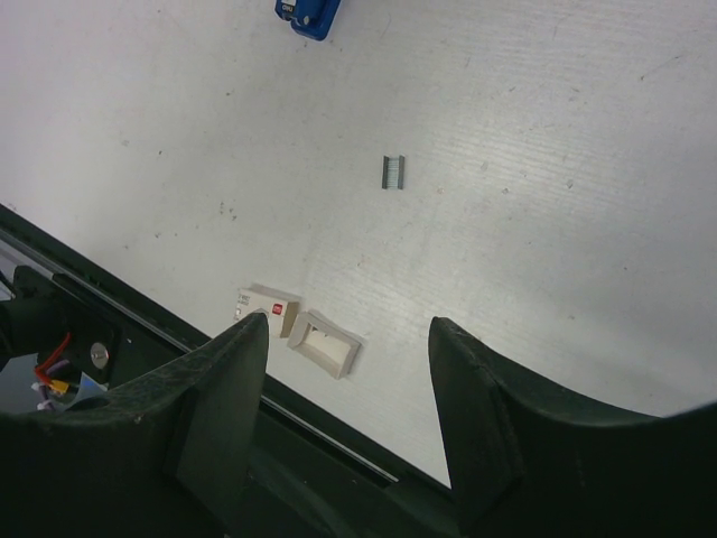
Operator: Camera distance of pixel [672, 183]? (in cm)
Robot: About 24.3 centimetres
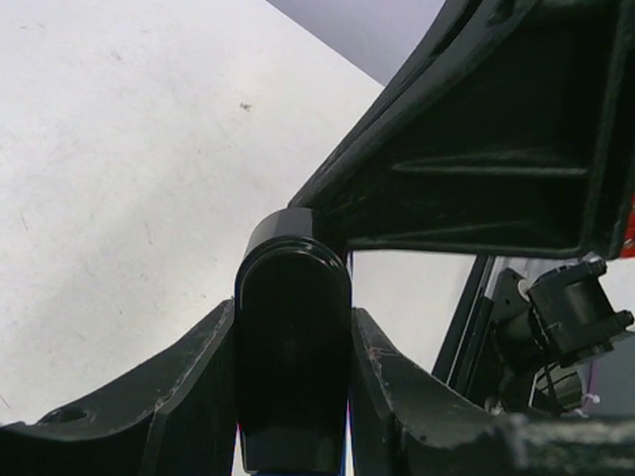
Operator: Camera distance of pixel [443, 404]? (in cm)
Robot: About 7.5 centimetres
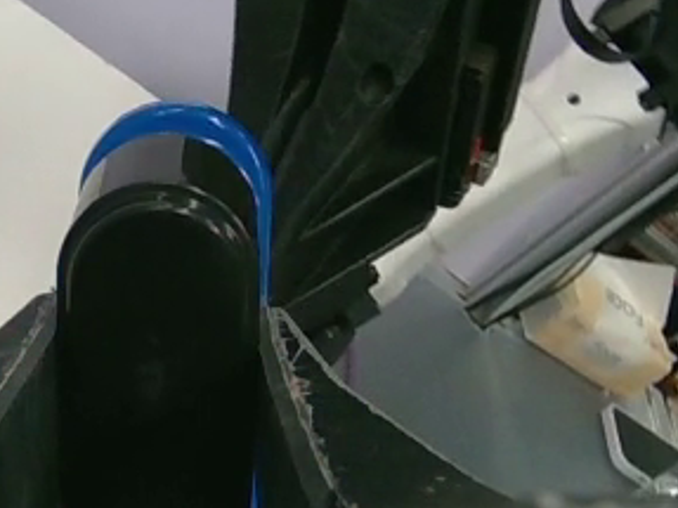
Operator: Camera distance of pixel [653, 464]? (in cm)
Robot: About 94.8 centimetres
